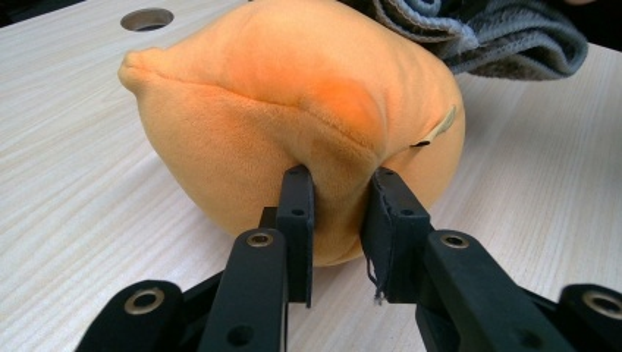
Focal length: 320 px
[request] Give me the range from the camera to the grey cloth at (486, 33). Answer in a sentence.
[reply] The camera is 5.9in from the grey cloth at (486, 33).
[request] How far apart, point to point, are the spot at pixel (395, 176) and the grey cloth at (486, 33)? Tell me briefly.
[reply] Roughly 4.1in.
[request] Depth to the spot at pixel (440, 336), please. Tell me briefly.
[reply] Approximately 2.6in.
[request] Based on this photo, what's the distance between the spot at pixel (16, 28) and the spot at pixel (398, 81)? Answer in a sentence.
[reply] I get 14.8in.
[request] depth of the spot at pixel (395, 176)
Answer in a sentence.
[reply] I'd estimate 3.7in.
